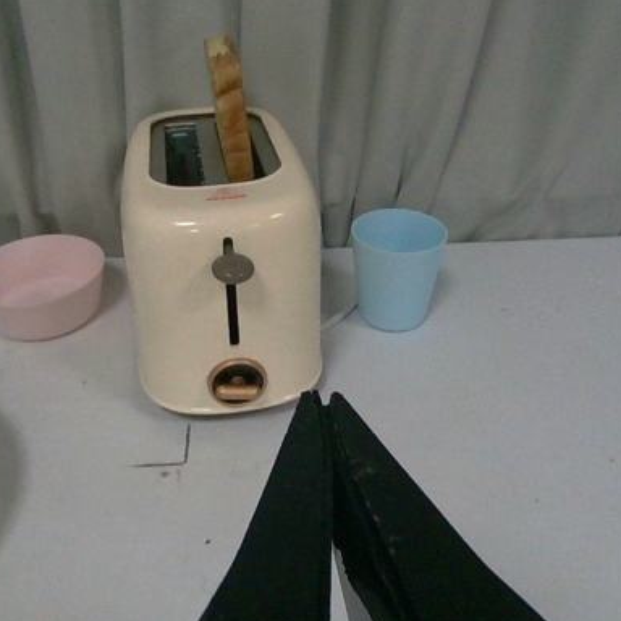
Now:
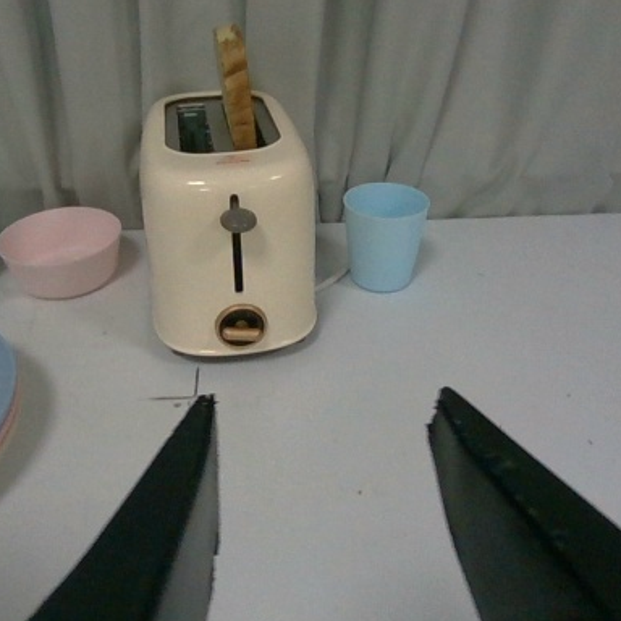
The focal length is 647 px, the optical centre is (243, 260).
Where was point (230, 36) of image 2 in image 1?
[223, 50]
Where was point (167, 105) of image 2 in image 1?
[153, 125]
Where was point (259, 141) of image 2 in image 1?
[256, 169]
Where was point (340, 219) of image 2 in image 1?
[346, 244]
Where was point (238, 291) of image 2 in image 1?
[233, 344]
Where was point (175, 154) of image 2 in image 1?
[161, 187]
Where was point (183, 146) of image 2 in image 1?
[171, 174]
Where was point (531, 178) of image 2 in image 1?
[555, 199]
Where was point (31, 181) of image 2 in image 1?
[6, 206]
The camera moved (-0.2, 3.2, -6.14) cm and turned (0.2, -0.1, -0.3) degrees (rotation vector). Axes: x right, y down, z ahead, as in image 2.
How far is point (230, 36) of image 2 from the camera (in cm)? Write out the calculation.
Match in image 1: (223, 50)
Lens distortion: small
Corrected for the turn = (223, 50) rotated by (-0.2, 0.1, 0.3) degrees = (225, 52)
Parallax in y = 52 - 36 = 16 px
Pixels from centre = 52 - 260 = -208 px
Depth = (focal length × move down - pixels from centre × move ahead) / parallax = (647 × 3.2 - (-208) × (-6.14)) / 16 = (2070.4 - 1277.12) / 16 = 793.28 / 16 = 49.6 cm
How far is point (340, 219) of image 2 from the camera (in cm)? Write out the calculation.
Match in image 1: (346, 244)
Lens distortion: small
Corrected for the turn = (346, 244) rotated by (-0.2, 0.1, 0.3) degrees = (347, 247)
Parallax in y = 247 - 219 = 28 px
Pixels from centre = 247 - 260 = -13 px
Depth = (focal length × move down - pixels from centre × move ahead) / parallax = (647 × 3.2 - (-13) × (-6.14)) / 28 = (2070.4 - 79.82) / 28 = 1990.58 / 28 = 71.1 cm
